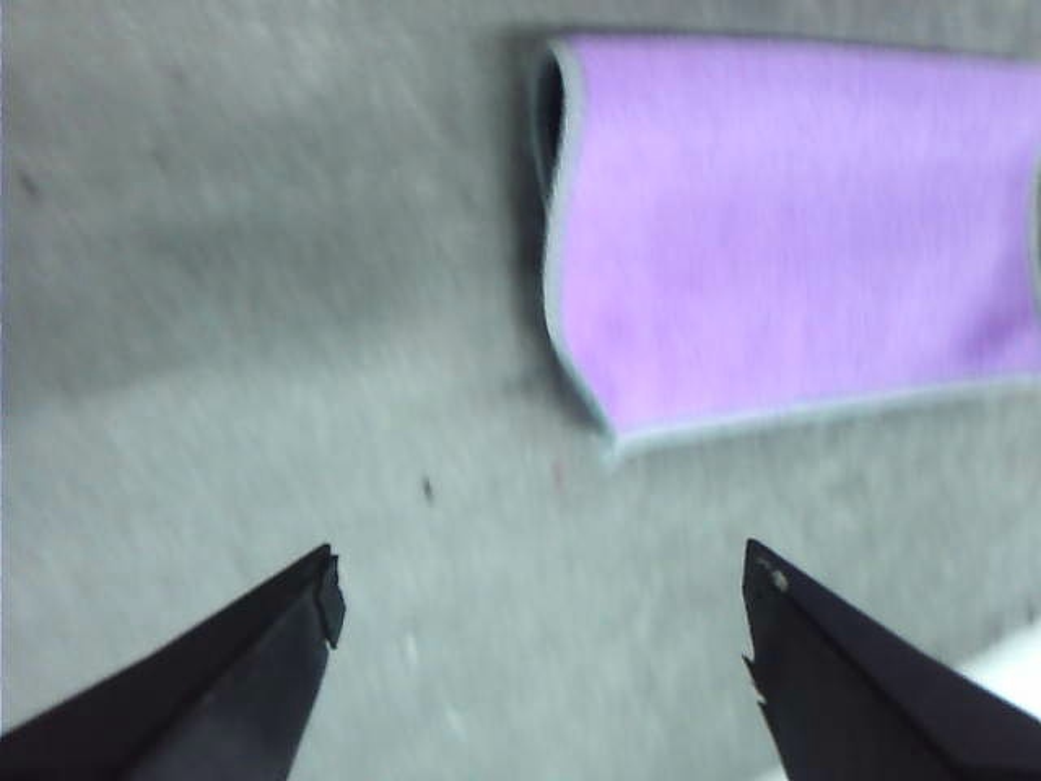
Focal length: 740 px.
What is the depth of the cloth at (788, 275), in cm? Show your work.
Physical size ≈ 12.5 cm
Edge pixels: (788, 41), (788, 410)
Apparent size = 410 - 41 = 369 px
Distance = focal length · physical size / apparent size = 740 · 12.5 / 369 = 25.1 cm
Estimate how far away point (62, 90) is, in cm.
17.4
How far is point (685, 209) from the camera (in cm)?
23.2
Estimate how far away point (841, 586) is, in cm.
30.6
